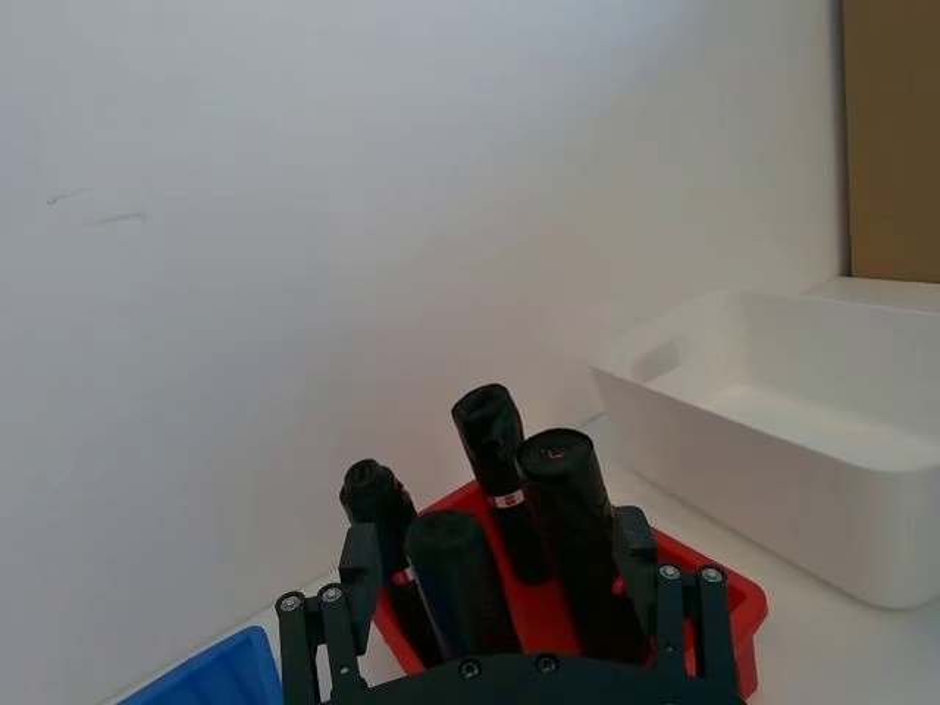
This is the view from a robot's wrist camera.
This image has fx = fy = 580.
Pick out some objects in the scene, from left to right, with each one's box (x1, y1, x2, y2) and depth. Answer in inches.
- black cylindrical bottle: [339, 460, 442, 667]; 13.9 in
- red plastic bin: [375, 482, 768, 698]; 16.7 in
- black cylindrical bottle: [405, 510, 521, 659]; 10.7 in
- black cylindrical bottle: [451, 383, 551, 585]; 15.4 in
- black cylindrical bottle: [517, 429, 649, 662]; 12.1 in
- white plastic bin: [595, 292, 940, 608]; 21.1 in
- brown cardboard box: [843, 0, 940, 282]; 27.7 in

